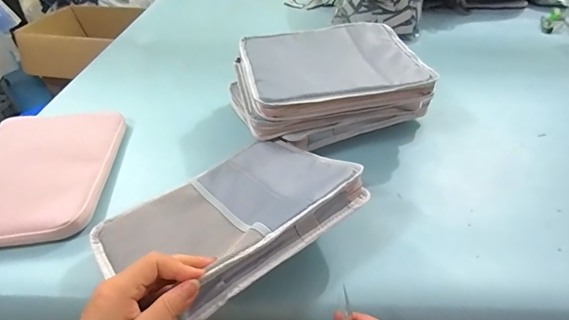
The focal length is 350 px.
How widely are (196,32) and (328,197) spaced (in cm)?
83.9

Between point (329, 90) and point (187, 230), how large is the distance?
0.275 meters

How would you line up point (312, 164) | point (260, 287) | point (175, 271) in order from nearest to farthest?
point (175, 271)
point (260, 287)
point (312, 164)

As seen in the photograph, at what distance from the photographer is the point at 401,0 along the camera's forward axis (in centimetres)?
84.0

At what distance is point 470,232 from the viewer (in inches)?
17.60

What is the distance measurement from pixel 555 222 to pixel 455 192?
4.72 inches

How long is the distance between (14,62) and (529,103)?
2244 millimetres

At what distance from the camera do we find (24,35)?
1.771 m

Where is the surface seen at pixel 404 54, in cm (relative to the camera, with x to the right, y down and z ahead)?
(20.7, -18.2, 59.8)

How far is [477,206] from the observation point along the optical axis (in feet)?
1.559

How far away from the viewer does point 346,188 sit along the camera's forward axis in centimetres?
38.7

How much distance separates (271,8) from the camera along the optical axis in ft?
3.714

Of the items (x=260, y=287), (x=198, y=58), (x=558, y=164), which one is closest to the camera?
(x=260, y=287)

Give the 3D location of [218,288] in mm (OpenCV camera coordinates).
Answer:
(-60, 117, 317)

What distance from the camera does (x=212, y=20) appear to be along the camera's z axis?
1092mm

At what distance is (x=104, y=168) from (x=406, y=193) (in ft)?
1.515

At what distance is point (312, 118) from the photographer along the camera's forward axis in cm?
52.0

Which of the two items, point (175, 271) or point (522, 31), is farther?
point (522, 31)

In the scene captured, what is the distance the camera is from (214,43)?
100.6 cm

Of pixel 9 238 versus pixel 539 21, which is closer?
pixel 9 238

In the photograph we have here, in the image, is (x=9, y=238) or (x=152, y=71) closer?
(x=9, y=238)

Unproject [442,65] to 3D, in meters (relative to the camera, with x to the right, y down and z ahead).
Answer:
(0.352, -0.210, 0.770)

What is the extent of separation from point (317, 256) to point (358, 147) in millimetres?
225
